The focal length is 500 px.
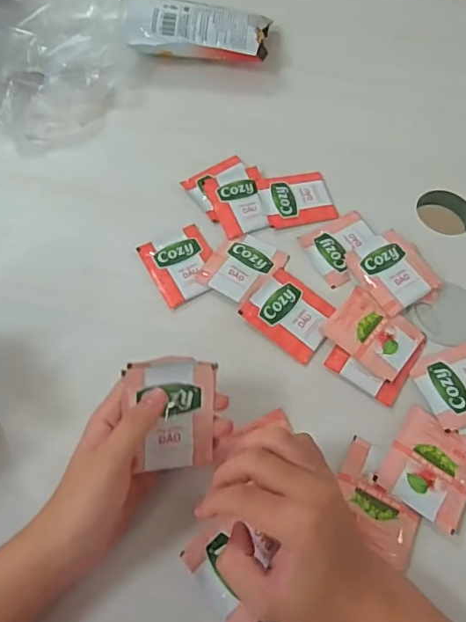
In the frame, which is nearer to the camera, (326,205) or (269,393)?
(269,393)

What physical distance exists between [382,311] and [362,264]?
52 mm

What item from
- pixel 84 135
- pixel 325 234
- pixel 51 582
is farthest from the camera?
pixel 84 135

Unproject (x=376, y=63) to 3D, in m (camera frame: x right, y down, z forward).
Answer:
(0.196, -0.335, 0.642)

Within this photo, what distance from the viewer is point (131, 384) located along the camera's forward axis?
357 mm

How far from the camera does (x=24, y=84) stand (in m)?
0.568

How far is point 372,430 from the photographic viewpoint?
41.5cm

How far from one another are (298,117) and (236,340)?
0.323 meters

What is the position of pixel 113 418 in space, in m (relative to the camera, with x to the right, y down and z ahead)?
(-0.081, 0.072, 0.350)

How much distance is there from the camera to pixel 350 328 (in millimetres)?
448

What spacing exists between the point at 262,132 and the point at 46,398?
38.7cm

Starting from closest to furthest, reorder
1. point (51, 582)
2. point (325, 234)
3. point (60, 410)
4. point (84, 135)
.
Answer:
point (51, 582), point (60, 410), point (325, 234), point (84, 135)

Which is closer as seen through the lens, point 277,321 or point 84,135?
point 277,321

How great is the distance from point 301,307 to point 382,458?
0.144m

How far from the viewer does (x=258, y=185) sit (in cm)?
52.6

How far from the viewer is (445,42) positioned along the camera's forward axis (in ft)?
2.232

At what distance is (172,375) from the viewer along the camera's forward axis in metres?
0.363

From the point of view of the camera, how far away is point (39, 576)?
12.63 inches

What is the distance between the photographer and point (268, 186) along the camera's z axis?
1.726ft

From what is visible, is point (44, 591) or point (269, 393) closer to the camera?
point (44, 591)

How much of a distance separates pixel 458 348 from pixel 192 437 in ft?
0.820

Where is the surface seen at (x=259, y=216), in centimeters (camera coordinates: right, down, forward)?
(2.9, -9.9, 50.9)

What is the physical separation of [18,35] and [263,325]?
46.8 cm
